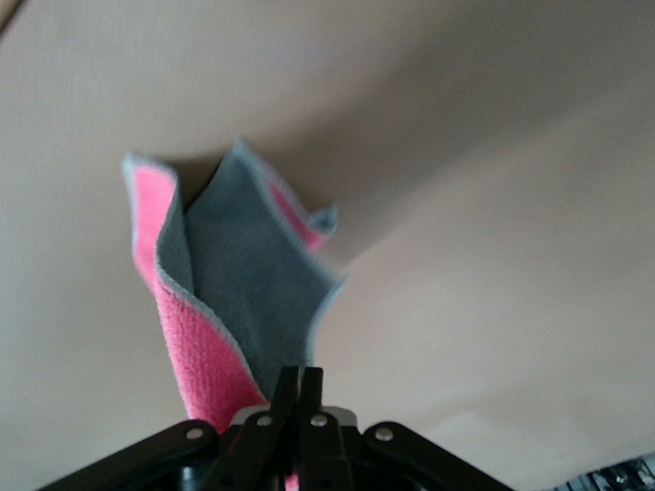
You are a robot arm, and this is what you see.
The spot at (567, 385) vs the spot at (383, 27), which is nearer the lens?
The spot at (383, 27).
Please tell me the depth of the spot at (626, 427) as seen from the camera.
Roughly 527 mm.
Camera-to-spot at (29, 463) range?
Roughly 464 mm.
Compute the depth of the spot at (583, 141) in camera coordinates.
Roughly 256 mm.
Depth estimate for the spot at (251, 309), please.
Roughly 197 mm.
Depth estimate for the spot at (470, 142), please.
Roughly 250 mm.
